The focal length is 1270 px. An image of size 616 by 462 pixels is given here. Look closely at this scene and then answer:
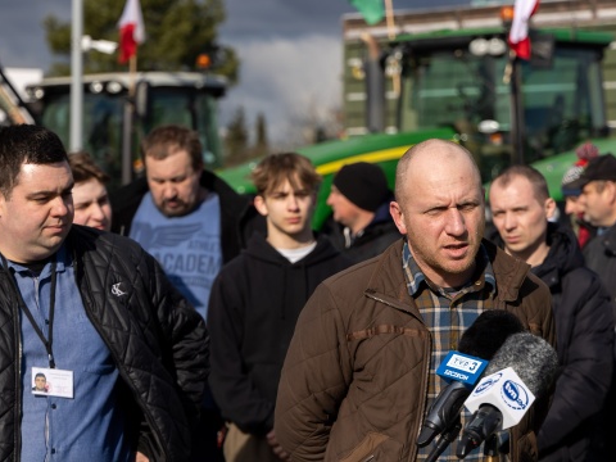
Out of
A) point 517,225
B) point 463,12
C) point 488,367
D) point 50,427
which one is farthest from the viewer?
point 463,12

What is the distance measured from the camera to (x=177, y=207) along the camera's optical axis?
21.1ft

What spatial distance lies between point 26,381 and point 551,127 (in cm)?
825

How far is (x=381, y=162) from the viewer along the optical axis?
1148cm

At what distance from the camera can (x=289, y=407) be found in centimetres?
393

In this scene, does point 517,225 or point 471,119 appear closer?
point 517,225

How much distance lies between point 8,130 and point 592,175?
159 inches

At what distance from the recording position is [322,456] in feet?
13.0

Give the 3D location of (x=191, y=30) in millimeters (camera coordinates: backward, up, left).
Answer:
(-31916, 5022, 2903)

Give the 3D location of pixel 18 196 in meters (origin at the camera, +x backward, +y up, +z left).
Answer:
(-4.37, 0.12, 0.99)

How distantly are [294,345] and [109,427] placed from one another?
2.88ft

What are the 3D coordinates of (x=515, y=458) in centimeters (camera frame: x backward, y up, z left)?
(-361, -65, -59)

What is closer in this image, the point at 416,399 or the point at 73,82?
the point at 416,399

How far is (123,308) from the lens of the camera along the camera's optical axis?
4.46m

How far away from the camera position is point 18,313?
430cm

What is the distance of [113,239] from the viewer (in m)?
4.70

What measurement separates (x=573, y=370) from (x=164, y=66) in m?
27.1

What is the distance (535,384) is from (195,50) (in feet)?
96.7

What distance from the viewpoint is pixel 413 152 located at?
378cm

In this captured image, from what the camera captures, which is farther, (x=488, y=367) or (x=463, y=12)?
(x=463, y=12)

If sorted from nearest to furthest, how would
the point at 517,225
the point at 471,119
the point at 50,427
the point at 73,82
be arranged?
the point at 50,427 → the point at 517,225 → the point at 471,119 → the point at 73,82

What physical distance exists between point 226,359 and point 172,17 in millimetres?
26437

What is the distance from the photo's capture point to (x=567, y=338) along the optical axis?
18.1ft
